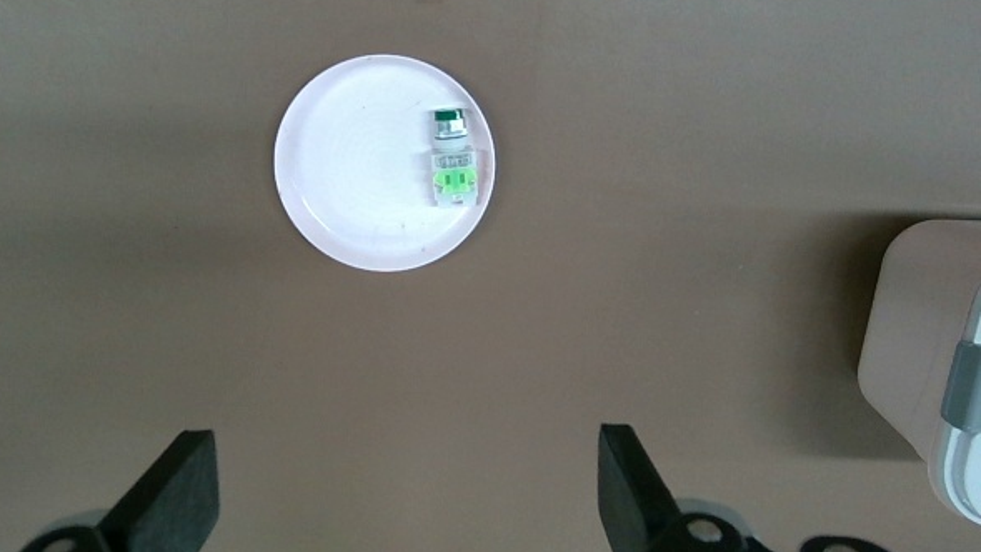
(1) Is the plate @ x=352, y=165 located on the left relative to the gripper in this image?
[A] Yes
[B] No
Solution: A
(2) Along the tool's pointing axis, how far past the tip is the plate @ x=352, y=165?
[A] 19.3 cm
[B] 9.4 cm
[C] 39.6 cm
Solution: C
